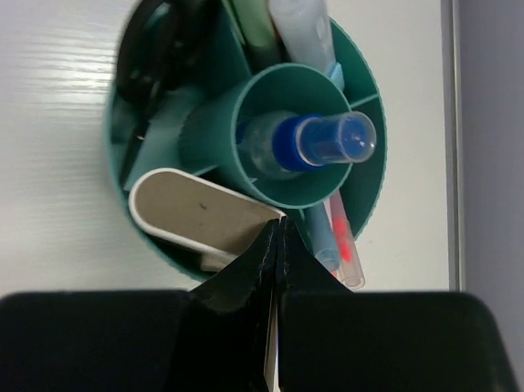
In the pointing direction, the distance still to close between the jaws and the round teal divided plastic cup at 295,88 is 5.8 centimeters.
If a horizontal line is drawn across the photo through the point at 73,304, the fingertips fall above it.
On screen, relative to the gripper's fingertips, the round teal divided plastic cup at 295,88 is higher.
